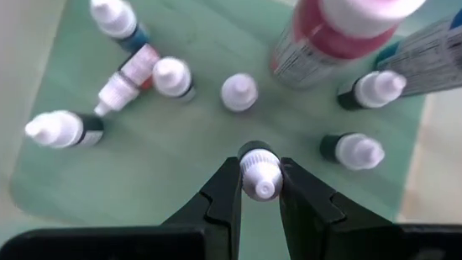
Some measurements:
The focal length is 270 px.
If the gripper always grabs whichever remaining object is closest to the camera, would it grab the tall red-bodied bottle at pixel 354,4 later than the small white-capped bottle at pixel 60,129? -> no
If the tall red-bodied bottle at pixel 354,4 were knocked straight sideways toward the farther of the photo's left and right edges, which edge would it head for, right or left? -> left
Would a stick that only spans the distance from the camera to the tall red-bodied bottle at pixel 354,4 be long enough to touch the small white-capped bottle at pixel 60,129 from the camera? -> no
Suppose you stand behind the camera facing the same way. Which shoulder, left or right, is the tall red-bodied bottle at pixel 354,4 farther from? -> left
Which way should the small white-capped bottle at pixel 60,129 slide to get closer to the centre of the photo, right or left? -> right
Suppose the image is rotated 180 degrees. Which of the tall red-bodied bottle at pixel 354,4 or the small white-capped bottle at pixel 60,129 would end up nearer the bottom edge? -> the tall red-bodied bottle
